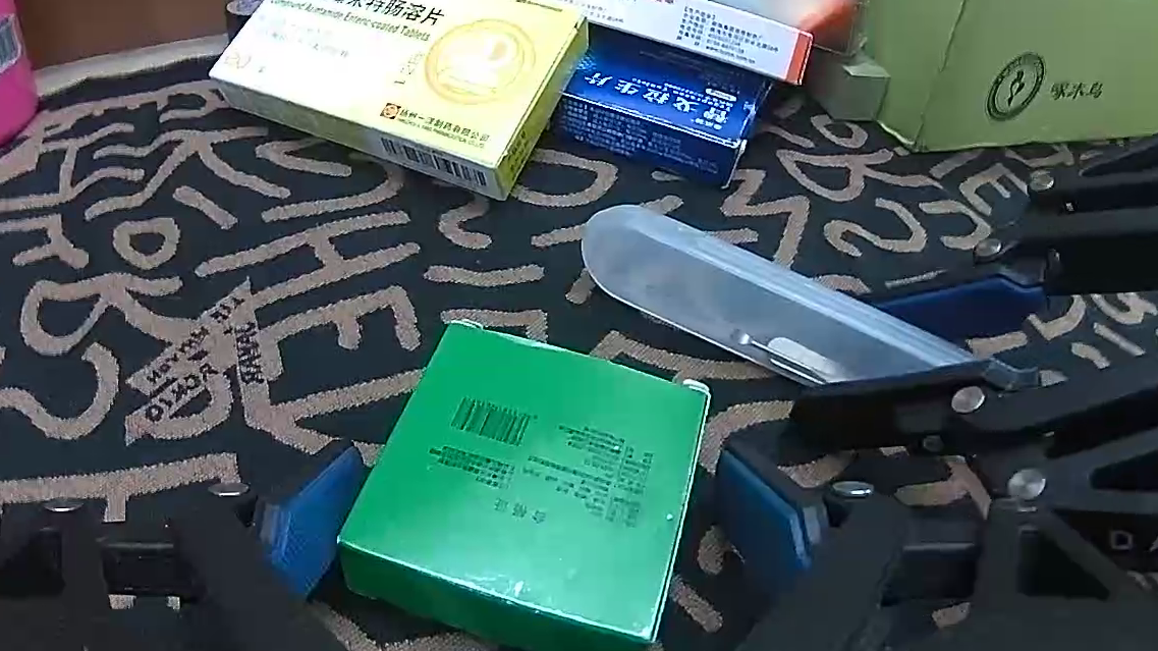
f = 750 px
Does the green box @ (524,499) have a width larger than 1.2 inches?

Yes

